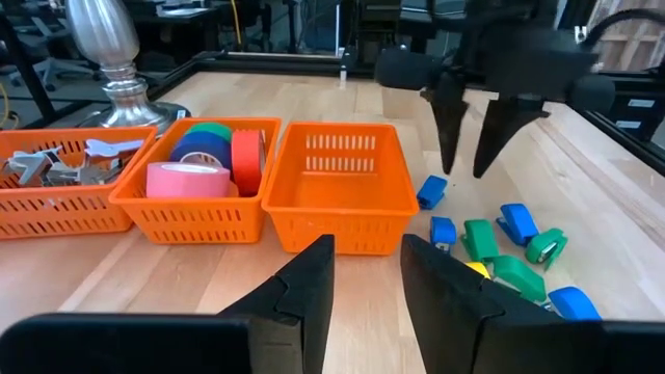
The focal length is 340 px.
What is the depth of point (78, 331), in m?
0.035
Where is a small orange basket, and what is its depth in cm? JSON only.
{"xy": [340, 193], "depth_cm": 36.3}
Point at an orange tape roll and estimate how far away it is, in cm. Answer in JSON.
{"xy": [247, 149], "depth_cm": 32.2}
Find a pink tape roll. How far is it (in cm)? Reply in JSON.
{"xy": [179, 180], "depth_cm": 26.1}
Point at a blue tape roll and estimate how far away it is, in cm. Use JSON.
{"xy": [202, 141], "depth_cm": 32.0}
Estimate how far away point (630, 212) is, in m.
0.348
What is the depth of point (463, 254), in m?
0.294
